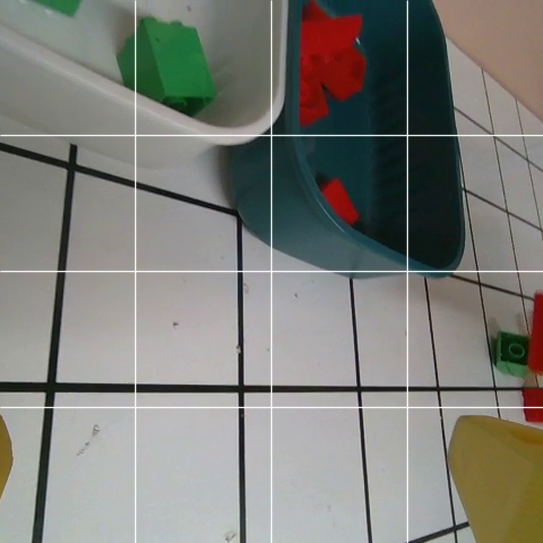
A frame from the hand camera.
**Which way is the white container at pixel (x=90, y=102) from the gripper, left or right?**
left

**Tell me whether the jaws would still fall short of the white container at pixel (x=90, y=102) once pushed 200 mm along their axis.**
No.

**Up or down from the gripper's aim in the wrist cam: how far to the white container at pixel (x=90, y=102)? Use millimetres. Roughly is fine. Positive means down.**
-56

